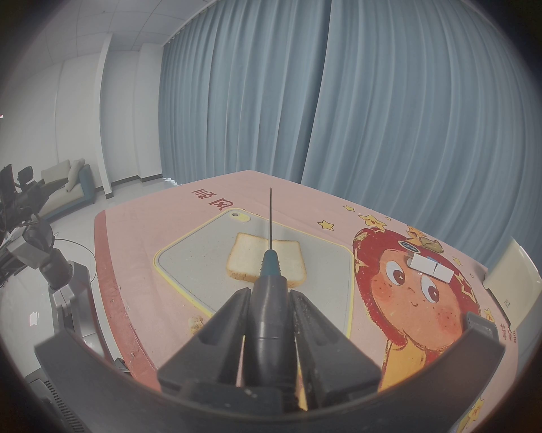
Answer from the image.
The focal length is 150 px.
200 centimeters — is the surface at (240, 116) closer than that to the camera? Yes or no?
Answer:
yes
30 centimeters — is the surface at (328, 287) closer than that to the camera? Yes or no?
Answer:
yes
110 centimeters — is the surface at (358, 108) closer than that to the camera? Yes or no?
Answer:
yes
